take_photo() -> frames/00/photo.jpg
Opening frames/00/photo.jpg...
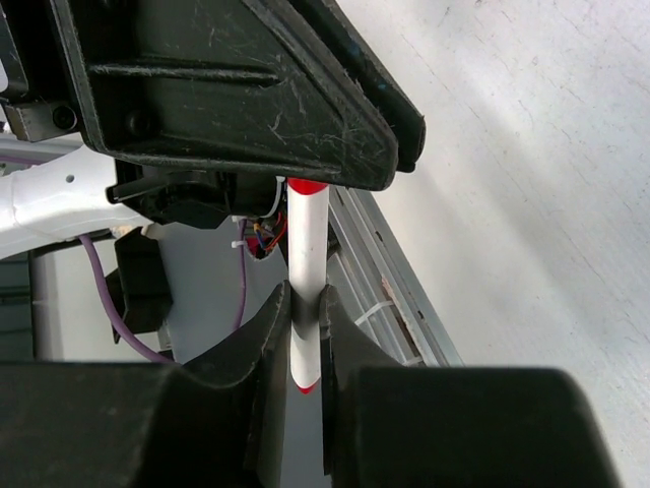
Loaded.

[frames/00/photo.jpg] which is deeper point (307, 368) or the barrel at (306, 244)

Point (307, 368)

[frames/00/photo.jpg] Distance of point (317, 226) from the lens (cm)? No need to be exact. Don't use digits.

Thirteen centimetres

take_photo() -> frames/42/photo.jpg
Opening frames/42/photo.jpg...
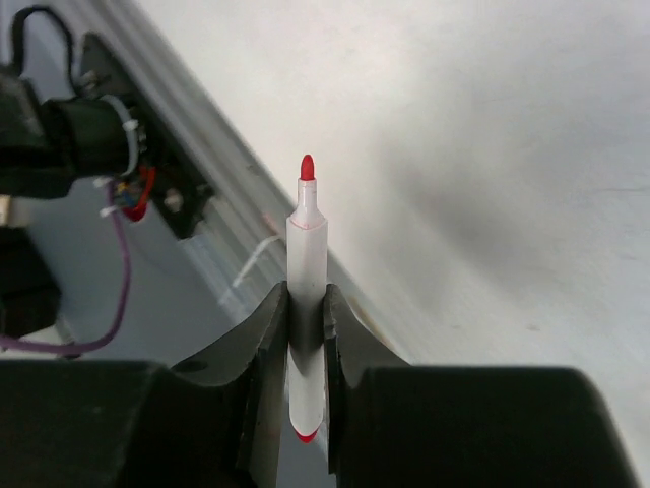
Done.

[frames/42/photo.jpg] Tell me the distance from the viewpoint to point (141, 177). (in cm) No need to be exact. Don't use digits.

Thirty-five centimetres

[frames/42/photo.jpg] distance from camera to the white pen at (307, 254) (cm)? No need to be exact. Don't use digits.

Thirteen centimetres

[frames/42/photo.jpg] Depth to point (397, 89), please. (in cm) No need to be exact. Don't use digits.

Nineteen centimetres

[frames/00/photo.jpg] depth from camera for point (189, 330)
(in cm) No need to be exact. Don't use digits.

Sixty-six centimetres

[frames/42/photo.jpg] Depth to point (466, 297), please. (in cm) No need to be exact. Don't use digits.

Twenty centimetres

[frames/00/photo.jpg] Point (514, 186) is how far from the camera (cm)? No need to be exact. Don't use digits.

Twenty-two centimetres

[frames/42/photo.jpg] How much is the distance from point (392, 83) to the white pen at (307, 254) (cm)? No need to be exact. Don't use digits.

Eleven centimetres

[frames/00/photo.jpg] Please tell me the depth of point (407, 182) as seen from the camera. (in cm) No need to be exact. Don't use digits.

Twenty-seven centimetres

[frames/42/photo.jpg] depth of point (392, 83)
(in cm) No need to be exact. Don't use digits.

Nineteen centimetres

